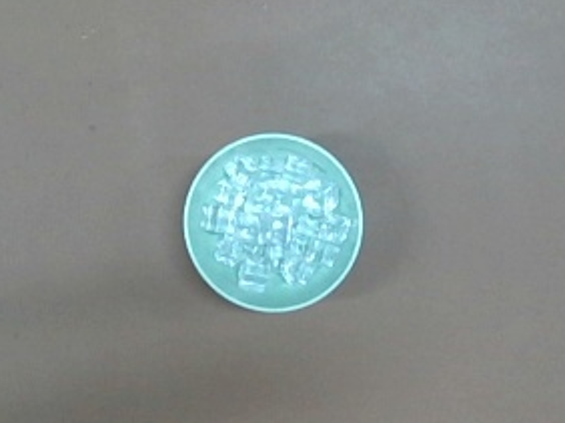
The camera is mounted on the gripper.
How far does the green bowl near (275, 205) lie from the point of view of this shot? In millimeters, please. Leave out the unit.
608
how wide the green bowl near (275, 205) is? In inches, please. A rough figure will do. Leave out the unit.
5
